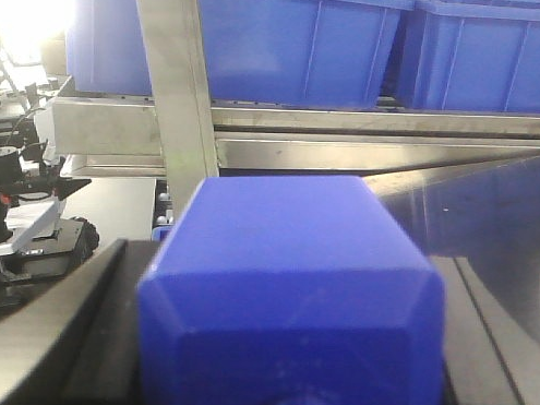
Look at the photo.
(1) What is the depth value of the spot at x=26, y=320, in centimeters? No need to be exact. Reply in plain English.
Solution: In this image, the depth of the spot at x=26, y=320 is roughly 8 centimeters.
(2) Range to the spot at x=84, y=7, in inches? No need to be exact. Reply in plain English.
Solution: Looking through the camera, the spot at x=84, y=7 is about 25 inches away.
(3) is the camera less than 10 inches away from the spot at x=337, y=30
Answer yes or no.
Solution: no
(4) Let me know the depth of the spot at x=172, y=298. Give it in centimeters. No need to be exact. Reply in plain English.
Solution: The z-distance from the camera to the spot at x=172, y=298 is 7 centimeters.
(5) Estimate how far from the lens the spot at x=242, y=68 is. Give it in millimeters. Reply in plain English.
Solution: Relative to the camera, the spot at x=242, y=68 sits at a depth of 727 millimeters.
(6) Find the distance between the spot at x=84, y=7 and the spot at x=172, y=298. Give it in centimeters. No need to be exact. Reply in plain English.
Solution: Measured in 3D, the distance from the spot at x=84, y=7 to the spot at x=172, y=298 is 66 centimeters.
